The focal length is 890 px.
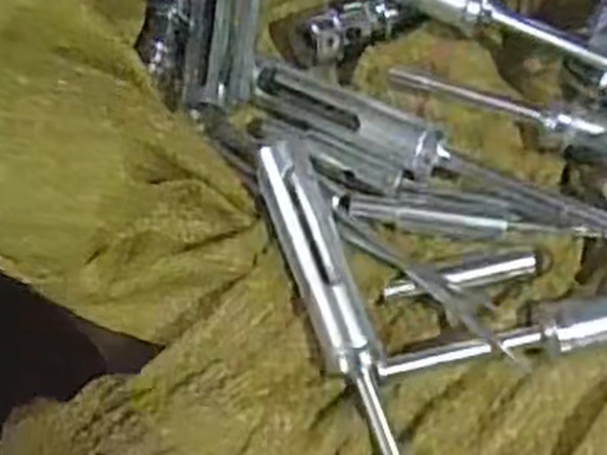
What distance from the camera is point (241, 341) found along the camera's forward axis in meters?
0.278

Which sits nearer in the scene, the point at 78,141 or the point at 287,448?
the point at 78,141

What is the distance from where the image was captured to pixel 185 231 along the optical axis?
0.294m

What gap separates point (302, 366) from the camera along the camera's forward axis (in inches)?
11.30

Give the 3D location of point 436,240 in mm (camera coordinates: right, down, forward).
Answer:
(43, 4, 308)

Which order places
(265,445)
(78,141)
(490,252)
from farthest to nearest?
1. (490,252)
2. (265,445)
3. (78,141)

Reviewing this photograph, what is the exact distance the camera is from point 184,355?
0.895 ft

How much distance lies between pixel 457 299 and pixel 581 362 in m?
0.047

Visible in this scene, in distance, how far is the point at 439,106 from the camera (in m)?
0.321

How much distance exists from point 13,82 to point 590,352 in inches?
8.04

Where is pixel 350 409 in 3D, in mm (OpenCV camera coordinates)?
(14, 57, 287)

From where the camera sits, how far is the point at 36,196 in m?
0.254

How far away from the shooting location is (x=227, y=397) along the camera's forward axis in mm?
275

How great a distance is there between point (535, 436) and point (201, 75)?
16.2 centimetres

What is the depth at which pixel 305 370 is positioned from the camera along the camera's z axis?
11.29 inches

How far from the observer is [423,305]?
0.999 feet

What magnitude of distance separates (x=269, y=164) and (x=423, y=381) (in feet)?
0.281

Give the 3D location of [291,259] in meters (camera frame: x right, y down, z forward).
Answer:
(-0.004, 0.010, 0.286)

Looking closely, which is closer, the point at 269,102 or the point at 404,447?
the point at 404,447

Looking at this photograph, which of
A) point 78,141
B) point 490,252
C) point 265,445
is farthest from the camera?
point 490,252

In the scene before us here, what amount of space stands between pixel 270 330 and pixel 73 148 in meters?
0.085

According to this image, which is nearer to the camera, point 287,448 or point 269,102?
point 287,448
